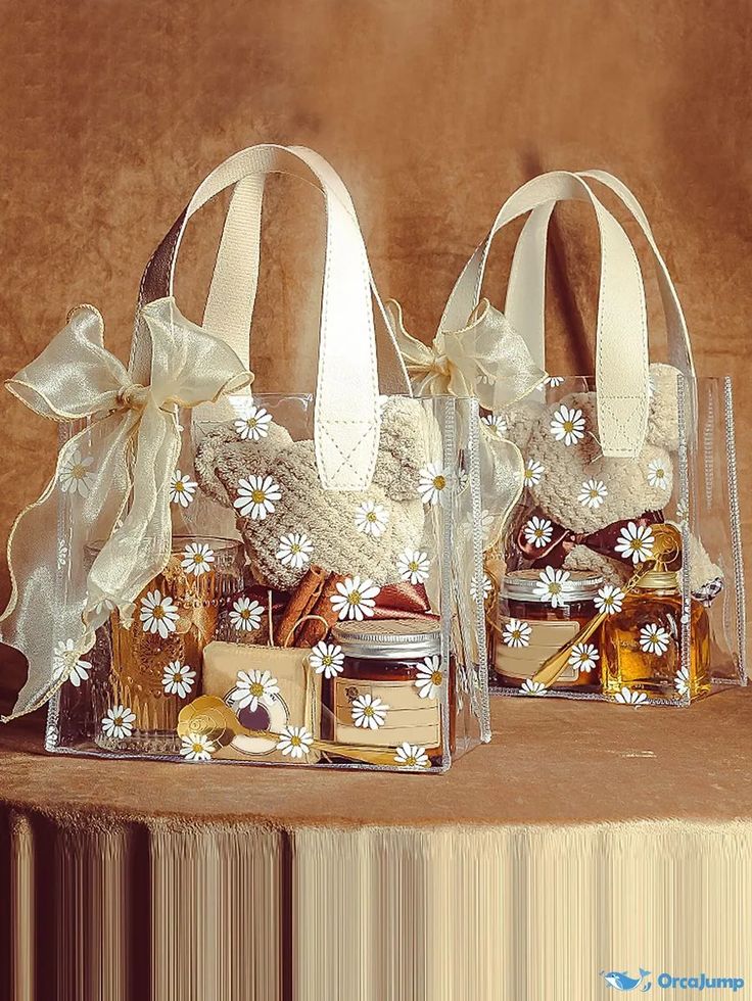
Q: Report the point-to-point distance between the gold spoon at (230, 726) and the jam jar at (388, 685).
A: 9.4 cm
Q: Which of these is closer to the viewer: the teddy bear plush at (322, 507) or the daisy-printed tote bag at (609, 486)?
A: the teddy bear plush
Q: The spot at pixel (173, 6) — depth?
A: 137.7 cm
Q: Estimate the true distance between the daisy-printed tote bag at (609, 486) and the teddy bear plush at (322, 507).
A: 24.0 cm
